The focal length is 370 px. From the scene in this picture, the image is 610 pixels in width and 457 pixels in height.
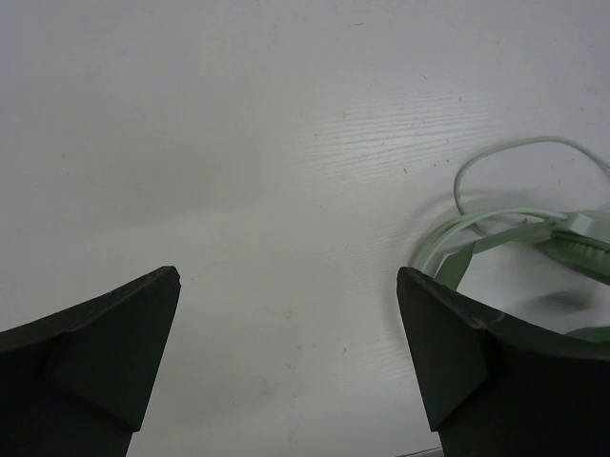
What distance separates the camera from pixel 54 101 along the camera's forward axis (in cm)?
33.5

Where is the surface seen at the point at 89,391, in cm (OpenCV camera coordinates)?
(-5.1, 3.7, 8.6)

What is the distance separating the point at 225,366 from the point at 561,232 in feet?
1.071

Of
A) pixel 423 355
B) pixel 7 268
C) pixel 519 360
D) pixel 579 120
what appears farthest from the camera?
pixel 579 120

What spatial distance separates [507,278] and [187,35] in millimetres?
385

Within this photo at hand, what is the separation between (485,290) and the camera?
36.6cm

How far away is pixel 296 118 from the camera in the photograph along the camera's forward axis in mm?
351

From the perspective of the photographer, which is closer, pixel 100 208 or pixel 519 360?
pixel 519 360

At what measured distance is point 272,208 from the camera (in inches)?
13.83

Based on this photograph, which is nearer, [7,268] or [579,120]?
[7,268]

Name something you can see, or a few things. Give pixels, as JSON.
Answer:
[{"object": "headband", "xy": [477, 238]}]

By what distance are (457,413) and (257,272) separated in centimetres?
27.2

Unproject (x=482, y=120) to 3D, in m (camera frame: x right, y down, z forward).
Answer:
(0.172, -0.111, 0.362)

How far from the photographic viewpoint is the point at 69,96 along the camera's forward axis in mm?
336

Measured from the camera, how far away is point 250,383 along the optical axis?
353 mm

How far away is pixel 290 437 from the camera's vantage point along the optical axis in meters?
0.357

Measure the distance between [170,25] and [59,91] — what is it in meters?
0.118

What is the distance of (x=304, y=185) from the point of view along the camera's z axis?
13.89 inches
